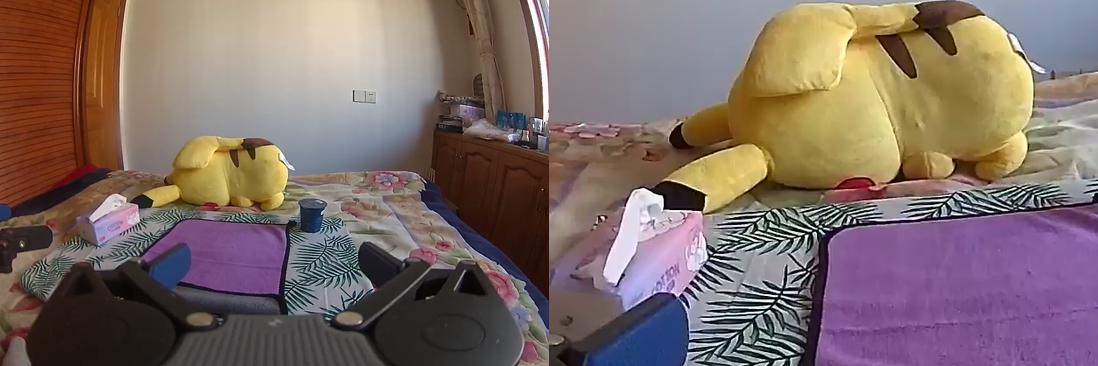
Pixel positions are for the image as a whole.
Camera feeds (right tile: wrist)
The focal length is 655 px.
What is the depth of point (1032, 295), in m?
0.494
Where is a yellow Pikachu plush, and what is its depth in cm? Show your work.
Pixel: (886, 101)
Opposite edges: (842, 4), (860, 182)
Span in the image = sqrt((860 - 842)^2 + (182 - 4)^2) = 179 px
True span ≈ 21.9 cm
Depth = focal length * true span / span in the image = 655 * 21.9 / 179 = 80.1 cm
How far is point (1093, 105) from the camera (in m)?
1.031
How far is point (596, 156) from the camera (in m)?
0.887
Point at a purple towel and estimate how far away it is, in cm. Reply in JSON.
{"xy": [989, 296], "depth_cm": 49.4}
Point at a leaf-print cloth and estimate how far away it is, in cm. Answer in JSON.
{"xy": [756, 313], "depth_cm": 49.9}
